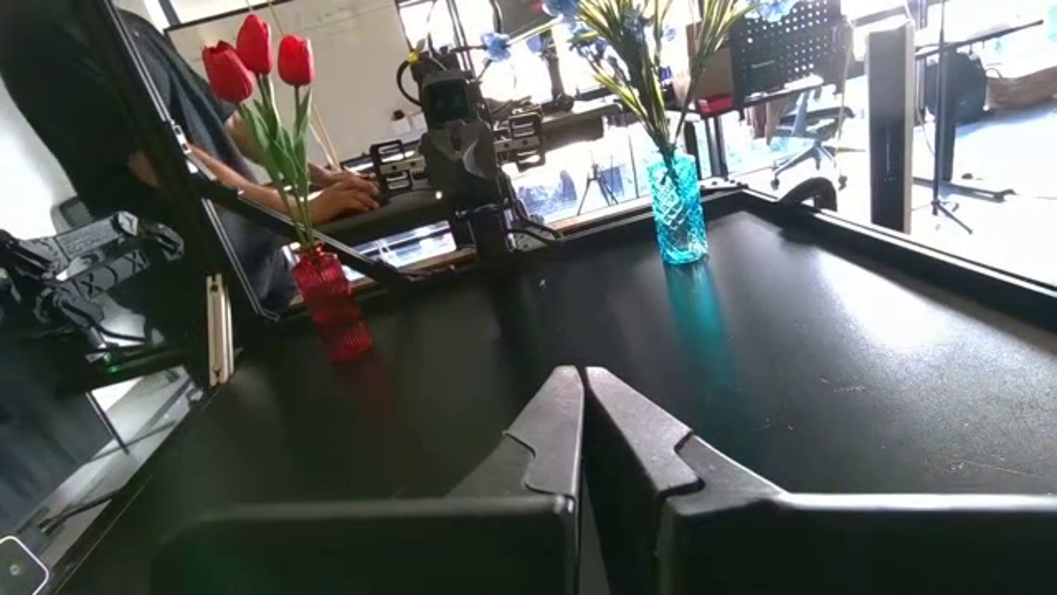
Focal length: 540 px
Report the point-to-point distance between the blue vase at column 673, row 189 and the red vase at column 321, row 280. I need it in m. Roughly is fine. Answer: around 0.40 m
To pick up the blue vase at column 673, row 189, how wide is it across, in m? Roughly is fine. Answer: around 0.05 m
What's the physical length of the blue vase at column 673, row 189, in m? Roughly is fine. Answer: around 0.11 m
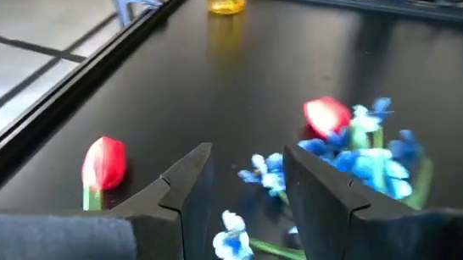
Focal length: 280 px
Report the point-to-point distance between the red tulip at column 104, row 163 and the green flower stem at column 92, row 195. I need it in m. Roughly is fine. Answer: around 0.03 m
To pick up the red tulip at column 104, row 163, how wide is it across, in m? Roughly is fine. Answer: around 0.03 m
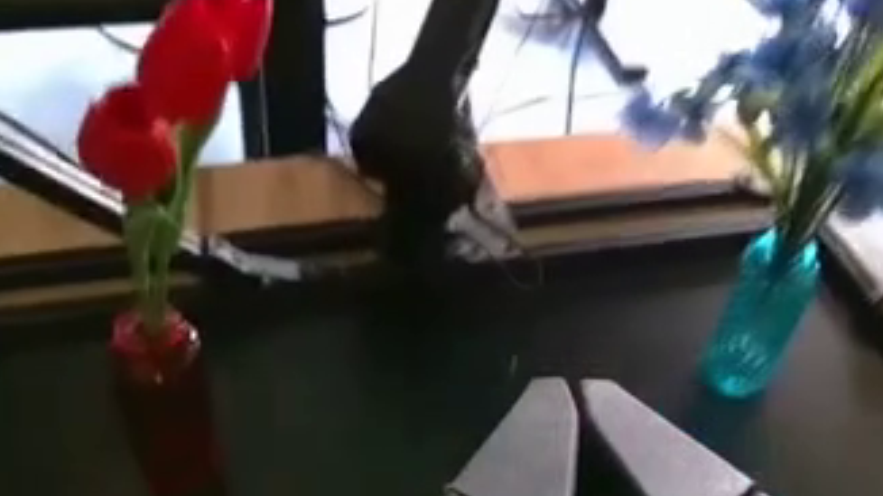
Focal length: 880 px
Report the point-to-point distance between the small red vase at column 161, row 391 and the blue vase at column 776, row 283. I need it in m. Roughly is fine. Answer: around 0.40 m
